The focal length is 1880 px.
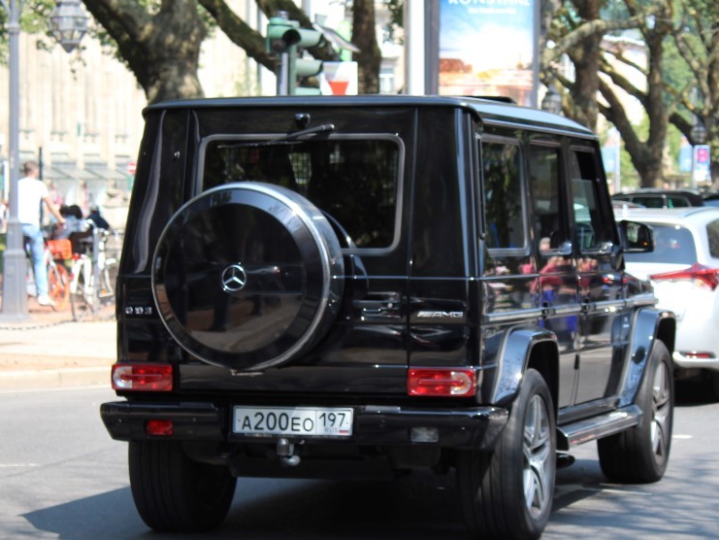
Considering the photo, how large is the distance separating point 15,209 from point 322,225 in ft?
54.5

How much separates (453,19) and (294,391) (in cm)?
1633

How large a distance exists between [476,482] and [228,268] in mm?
1474

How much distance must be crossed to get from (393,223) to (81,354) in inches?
436

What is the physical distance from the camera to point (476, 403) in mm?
8235

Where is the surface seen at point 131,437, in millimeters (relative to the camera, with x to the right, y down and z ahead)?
(-1044, 767, 8646)

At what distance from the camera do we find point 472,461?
8.46m

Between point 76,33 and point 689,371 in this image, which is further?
point 76,33

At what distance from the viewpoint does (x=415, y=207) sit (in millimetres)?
8387

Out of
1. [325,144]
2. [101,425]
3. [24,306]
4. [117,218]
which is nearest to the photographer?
[325,144]

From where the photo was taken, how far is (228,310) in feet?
27.3

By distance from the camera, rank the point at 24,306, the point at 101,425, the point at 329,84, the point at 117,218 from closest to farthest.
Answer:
the point at 101,425 < the point at 24,306 < the point at 329,84 < the point at 117,218

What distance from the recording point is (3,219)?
246ft

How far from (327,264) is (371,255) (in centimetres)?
28

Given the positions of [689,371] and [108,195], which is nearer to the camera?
[689,371]

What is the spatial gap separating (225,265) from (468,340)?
1123 millimetres

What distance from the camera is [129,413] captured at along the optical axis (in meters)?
8.59

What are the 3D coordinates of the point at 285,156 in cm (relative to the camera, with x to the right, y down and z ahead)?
(-34, -52, 869)

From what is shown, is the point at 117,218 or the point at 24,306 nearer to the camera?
the point at 24,306

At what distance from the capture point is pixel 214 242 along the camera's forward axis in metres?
8.35

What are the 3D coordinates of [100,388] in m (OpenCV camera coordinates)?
(-2.36, 1.08, 17.20)

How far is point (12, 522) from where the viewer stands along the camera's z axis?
31.3ft

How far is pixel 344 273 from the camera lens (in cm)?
834
